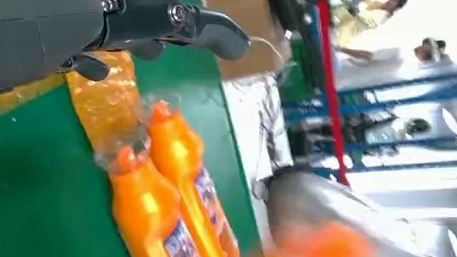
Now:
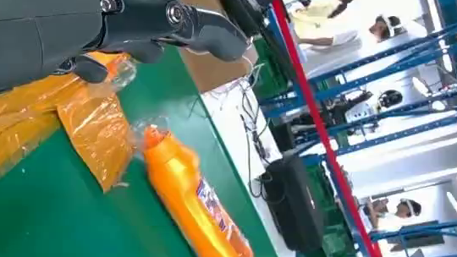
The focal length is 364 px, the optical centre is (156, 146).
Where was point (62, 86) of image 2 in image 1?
hidden
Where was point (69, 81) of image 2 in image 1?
hidden
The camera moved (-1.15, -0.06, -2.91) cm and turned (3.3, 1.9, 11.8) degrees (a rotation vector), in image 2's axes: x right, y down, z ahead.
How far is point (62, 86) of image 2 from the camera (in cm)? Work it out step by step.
Same point in image 1: hidden, so can't triangulate
Estimated depth ≈ 44.1 cm
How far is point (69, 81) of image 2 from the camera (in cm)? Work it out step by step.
Same point in image 1: hidden, so can't triangulate
Estimated depth ≈ 45.6 cm
